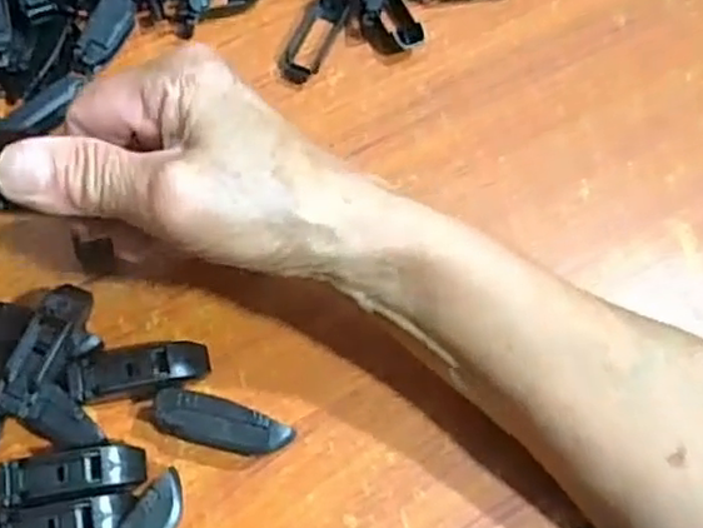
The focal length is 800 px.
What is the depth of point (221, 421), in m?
0.30
